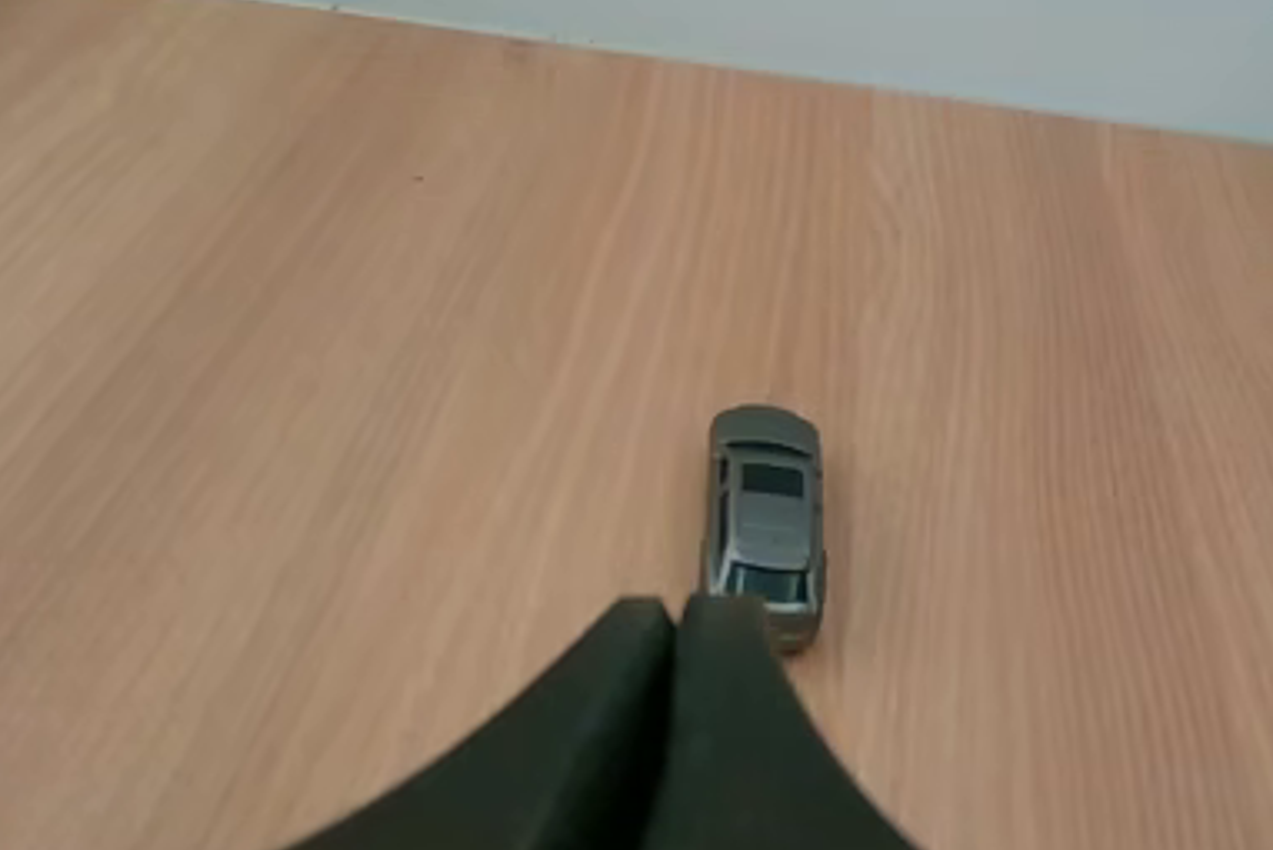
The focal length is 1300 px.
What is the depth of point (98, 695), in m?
0.241
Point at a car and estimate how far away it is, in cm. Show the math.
Location: (768, 451)
Endpoints: (708, 528), (818, 528)
Size in pixels = 818 − 708 = 110 px
Physical size ≈ 2.3 cm
Distance = focal length × physical size ÷ size in pixels = 1300 × 2.3 ÷ 110 = 27.2 cm
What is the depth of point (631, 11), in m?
0.475
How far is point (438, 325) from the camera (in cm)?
34.2
